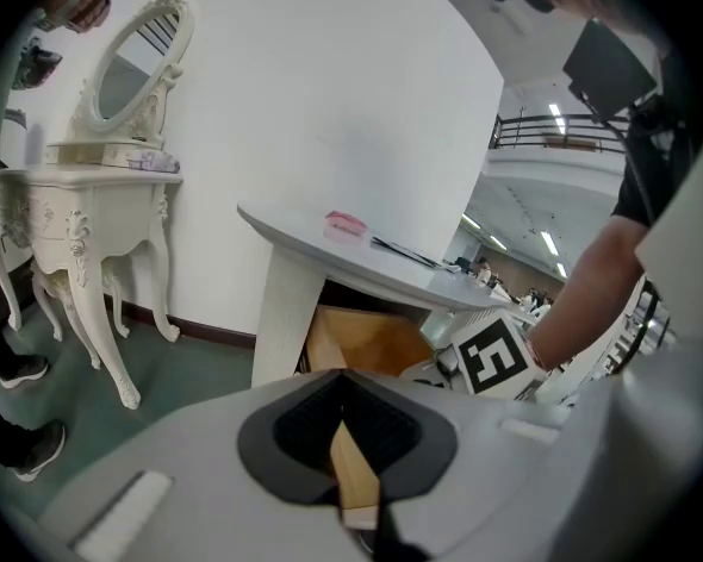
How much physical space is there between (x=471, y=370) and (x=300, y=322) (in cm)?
24.4

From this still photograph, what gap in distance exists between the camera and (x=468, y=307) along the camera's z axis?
0.205m

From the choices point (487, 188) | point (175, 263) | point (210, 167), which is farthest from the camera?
point (487, 188)

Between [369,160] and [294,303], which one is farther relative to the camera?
[369,160]

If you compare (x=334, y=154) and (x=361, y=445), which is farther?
(x=334, y=154)

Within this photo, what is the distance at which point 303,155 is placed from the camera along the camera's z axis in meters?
0.554

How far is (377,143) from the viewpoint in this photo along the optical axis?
60.2 centimetres

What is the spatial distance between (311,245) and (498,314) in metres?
0.179

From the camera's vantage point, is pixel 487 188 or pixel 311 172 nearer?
pixel 311 172

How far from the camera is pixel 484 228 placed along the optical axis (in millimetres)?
5112

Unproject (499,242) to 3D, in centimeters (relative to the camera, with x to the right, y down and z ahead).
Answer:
(540.3, -142.9, 552.5)

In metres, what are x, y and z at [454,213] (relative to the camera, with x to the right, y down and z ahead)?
(0.533, -0.348, 0.839)

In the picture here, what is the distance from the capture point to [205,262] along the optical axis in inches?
23.57

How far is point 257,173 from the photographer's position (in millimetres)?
534

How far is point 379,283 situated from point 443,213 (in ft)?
2.821

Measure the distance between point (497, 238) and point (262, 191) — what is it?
24.242ft

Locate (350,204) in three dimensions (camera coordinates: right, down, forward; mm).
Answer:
(0, -304, 681)

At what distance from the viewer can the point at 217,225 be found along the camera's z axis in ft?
1.839

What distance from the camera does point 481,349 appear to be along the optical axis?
0.453ft

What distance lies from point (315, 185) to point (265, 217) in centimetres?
50.3

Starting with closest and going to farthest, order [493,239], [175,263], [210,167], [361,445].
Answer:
1. [361,445]
2. [210,167]
3. [175,263]
4. [493,239]

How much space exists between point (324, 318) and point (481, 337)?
22.1 centimetres

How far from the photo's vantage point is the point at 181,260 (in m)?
0.559
